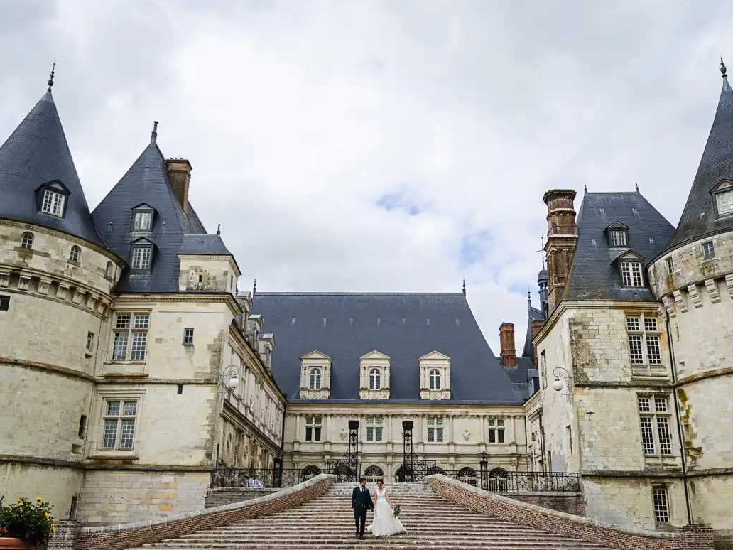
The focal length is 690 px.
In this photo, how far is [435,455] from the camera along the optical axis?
135ft

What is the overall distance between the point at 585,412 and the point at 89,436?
2007cm

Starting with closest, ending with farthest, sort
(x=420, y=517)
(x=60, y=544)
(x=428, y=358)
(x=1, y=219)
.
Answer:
1. (x=60, y=544)
2. (x=420, y=517)
3. (x=1, y=219)
4. (x=428, y=358)

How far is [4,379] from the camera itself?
25206 millimetres

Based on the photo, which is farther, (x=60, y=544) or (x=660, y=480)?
(x=660, y=480)

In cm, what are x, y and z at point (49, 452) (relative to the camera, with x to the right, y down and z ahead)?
(-1183, 663, 2570)

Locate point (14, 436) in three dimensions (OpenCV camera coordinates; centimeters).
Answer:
(-1268, 584, 2487)

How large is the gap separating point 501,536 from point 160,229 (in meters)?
20.3

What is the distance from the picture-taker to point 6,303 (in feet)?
85.6

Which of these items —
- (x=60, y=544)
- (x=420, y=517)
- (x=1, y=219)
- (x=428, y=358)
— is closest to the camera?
(x=60, y=544)

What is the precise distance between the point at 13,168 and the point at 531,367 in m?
34.8

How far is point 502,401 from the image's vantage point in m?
42.0

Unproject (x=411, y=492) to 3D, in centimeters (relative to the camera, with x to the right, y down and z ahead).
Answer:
(184, 887, 2783)

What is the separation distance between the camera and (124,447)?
2769 centimetres

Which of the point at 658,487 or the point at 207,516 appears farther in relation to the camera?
the point at 658,487

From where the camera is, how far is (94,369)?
28.6 metres

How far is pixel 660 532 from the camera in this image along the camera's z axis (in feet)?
64.1

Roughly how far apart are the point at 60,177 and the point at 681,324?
2644 centimetres

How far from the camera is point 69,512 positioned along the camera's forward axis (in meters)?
26.3

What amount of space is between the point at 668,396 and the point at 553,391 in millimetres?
6024

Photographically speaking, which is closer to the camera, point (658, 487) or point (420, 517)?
point (420, 517)

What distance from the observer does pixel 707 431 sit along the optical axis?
85.1 ft

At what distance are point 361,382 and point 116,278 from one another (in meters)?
17.8
